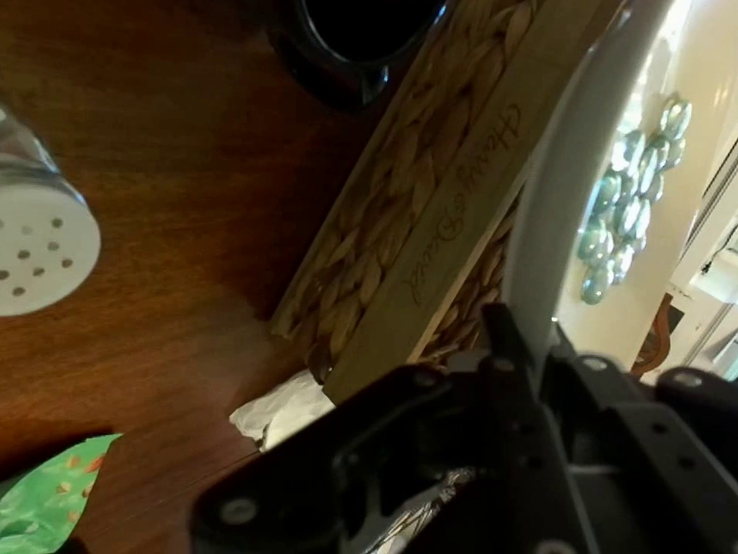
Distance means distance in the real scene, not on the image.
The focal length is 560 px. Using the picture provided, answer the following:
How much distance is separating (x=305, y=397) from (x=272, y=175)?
21.0cm

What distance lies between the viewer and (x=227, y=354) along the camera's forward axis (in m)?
0.42

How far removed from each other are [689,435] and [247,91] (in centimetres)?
27.1

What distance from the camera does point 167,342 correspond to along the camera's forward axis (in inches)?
14.40

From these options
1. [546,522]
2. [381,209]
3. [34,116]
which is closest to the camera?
[546,522]

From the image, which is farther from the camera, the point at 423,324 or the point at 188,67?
the point at 423,324

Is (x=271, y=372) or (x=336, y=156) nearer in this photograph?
(x=336, y=156)

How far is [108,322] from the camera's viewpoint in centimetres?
32.4

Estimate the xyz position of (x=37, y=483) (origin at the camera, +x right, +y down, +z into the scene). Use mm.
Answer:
(-185, 116, 330)

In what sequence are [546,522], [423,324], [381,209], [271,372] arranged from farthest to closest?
[271,372] → [381,209] → [423,324] → [546,522]

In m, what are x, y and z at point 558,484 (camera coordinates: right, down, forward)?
(0.027, 0.030, 0.080)

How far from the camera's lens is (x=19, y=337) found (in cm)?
29.1

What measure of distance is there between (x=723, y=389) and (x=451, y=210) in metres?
0.23

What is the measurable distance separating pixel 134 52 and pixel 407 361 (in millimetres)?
211

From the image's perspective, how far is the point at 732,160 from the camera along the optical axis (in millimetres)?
1641

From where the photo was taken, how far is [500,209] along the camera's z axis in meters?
0.32

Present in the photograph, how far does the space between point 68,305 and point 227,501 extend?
0.25m

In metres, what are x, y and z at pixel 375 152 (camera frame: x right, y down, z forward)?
(0.005, -0.085, 0.385)

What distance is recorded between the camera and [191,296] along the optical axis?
35.7cm

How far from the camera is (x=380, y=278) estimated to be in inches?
14.18

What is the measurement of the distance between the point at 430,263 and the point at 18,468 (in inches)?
10.41

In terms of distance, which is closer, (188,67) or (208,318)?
(188,67)

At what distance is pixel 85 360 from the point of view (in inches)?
12.89
